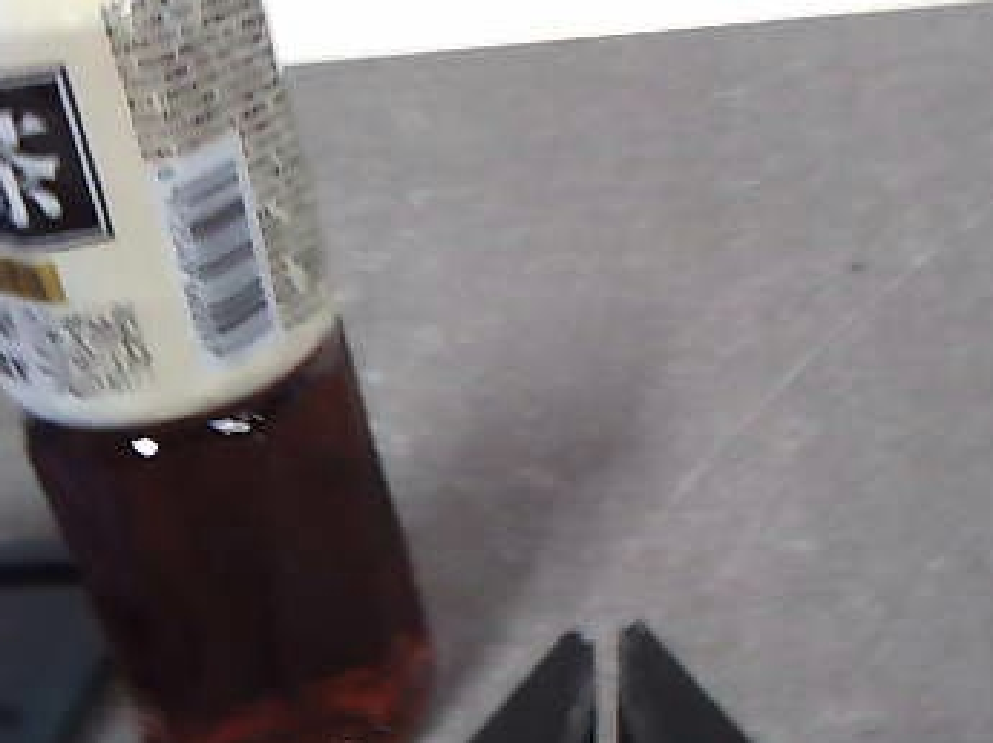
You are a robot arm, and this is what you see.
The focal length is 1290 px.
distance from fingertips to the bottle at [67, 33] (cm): 12.0
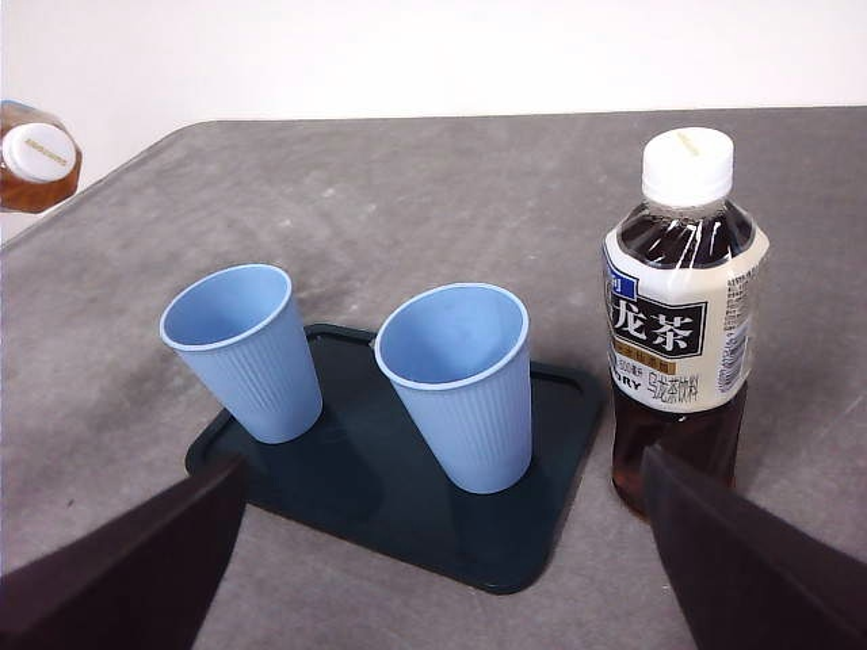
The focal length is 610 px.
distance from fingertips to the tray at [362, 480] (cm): 28.0
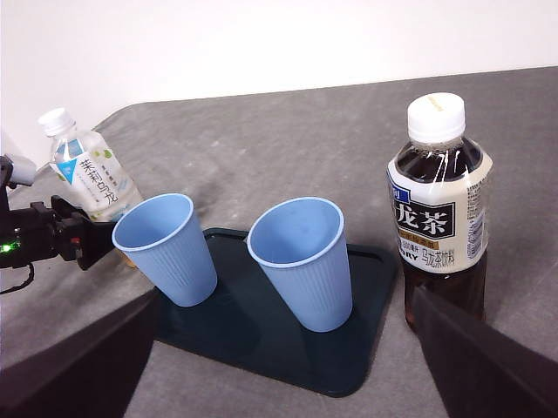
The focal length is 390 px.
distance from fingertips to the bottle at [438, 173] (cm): 14.1
